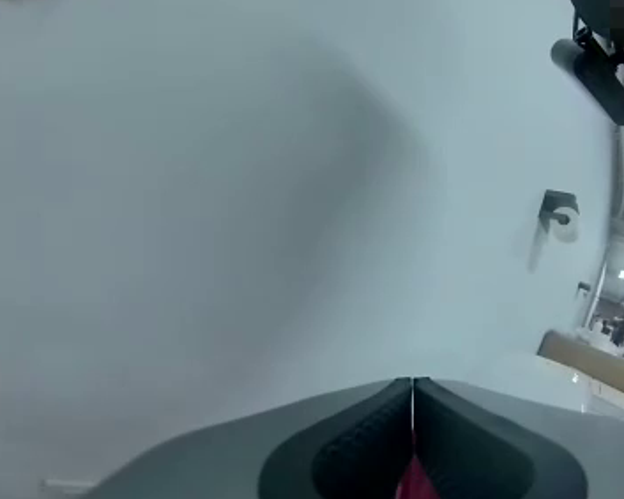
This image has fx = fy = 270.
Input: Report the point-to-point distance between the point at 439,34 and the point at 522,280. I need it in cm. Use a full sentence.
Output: The estimated distance from the point at 522,280 to the point at 439,34 is 73.7cm.
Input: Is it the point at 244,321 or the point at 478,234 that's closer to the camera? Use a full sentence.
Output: Of the point at 244,321 and the point at 478,234, the lower depth value goes to the point at 244,321.
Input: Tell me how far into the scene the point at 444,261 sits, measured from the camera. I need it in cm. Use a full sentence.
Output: Measured from the camera, the point at 444,261 is 42.2cm away.
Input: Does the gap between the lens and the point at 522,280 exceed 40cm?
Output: yes
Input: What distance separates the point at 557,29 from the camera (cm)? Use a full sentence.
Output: The image puts the point at 557,29 at a depth of 44.3cm.
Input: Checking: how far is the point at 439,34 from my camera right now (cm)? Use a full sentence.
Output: Measured from the camera, the point at 439,34 is 29.2cm away.
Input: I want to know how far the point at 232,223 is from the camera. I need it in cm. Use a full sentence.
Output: The point at 232,223 has a depth from the camera of 25.9cm.
